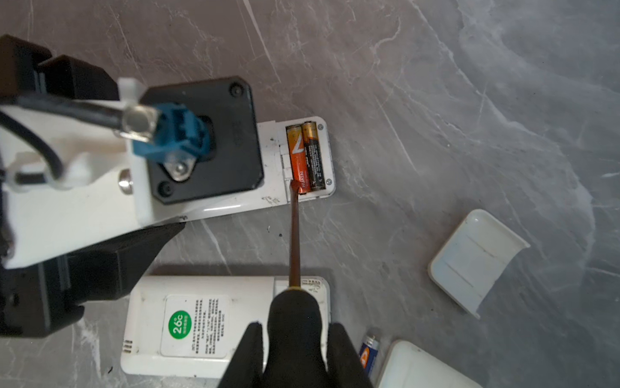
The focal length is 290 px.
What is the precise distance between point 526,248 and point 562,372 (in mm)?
66

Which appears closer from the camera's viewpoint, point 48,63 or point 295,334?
point 295,334

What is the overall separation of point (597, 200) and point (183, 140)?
26.2 centimetres

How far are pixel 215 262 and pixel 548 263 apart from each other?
0.219 m

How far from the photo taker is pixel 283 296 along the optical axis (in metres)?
0.094

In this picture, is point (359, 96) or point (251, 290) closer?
point (251, 290)

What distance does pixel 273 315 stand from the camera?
90 millimetres

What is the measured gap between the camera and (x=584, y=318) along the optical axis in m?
0.189

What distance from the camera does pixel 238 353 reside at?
0.263ft

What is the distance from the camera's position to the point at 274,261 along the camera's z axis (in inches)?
7.97

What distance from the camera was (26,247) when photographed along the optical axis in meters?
0.090

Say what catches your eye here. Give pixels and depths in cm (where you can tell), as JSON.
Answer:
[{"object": "blue battery", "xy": [369, 353], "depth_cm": 18.0}, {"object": "orange-red battery", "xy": [299, 164], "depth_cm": 19.6}, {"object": "screwdriver", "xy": [294, 236]}]

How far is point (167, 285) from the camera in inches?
7.28

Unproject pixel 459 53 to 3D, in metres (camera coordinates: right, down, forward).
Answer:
(0.121, -0.108, 0.236)

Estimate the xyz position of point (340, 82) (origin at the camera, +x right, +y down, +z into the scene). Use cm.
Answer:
(2.4, -8.6, 23.4)

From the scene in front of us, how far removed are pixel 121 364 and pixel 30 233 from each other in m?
0.126

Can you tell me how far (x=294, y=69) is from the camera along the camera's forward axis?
239mm

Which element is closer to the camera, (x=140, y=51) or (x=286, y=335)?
(x=286, y=335)
